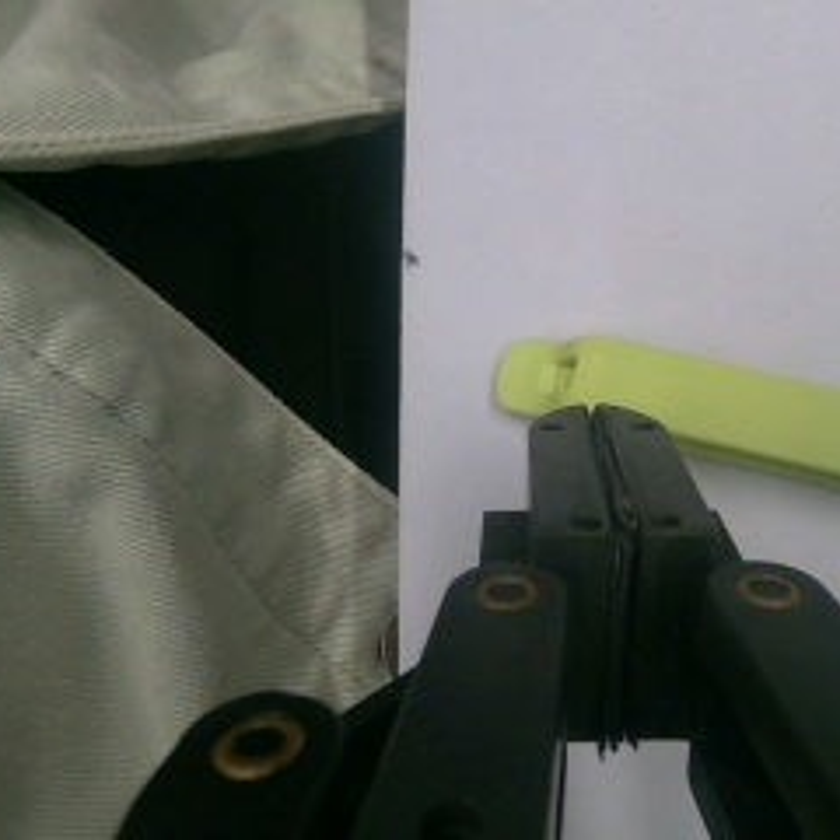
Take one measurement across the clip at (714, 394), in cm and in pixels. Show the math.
Physical size ≈ 1.5 cm
Opposite edges: (701, 453), (722, 361)
Apparent size = √((722 − 701)² + (453 − 361)²) = 94 px
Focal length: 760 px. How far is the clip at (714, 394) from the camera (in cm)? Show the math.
Depth = focal length × physical size / apparent size = 760 × 1.5 / 94 = 12.1 cm
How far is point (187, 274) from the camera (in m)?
0.169
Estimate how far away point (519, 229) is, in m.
0.142
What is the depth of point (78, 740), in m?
0.129
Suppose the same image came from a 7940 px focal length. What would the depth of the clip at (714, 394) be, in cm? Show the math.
Depth = focal length × physical size / apparent size = 7940 × 1.5 / 94 = 126.7 cm
